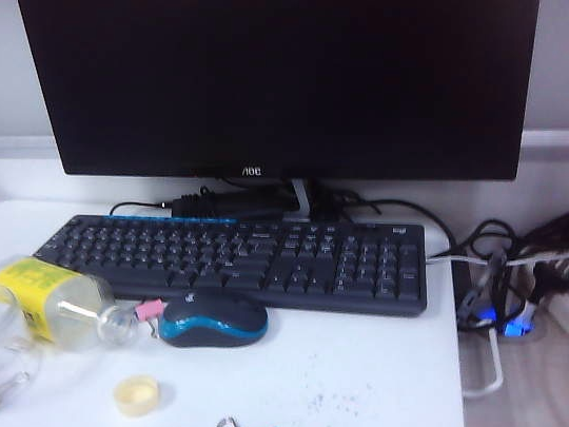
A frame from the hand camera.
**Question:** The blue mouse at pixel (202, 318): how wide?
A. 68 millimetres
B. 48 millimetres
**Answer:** B

